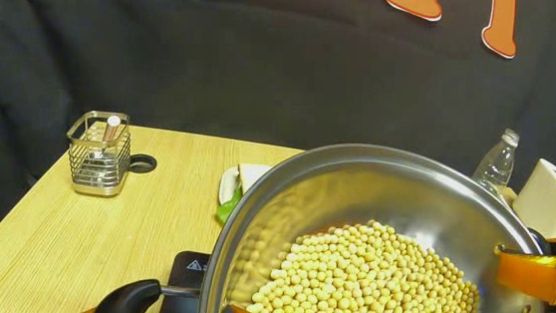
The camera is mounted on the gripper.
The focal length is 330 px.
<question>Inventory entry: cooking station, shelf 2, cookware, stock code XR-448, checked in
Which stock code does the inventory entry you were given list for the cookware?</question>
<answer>XR-448</answer>
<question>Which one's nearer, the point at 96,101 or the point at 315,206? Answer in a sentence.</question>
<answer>Measured from the camera, the closer of the point at 96,101 and the point at 315,206 is the point at 315,206.</answer>
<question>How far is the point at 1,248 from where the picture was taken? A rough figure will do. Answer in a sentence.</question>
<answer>From the lens, the point at 1,248 is about 24 centimetres away.</answer>
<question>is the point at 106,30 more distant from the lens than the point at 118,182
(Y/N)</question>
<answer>Y</answer>
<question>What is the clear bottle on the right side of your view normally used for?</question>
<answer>It is normally used for holding water or another drink.</answer>
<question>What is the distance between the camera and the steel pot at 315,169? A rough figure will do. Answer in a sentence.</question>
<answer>The z-distance from the camera to the steel pot at 315,169 is 21 centimetres.</answer>
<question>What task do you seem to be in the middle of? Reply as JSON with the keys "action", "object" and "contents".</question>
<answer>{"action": "holding or tilting", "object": "metal pot", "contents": "pale round beans"}</answer>
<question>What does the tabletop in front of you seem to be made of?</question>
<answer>Wood or wood-look board</answer>
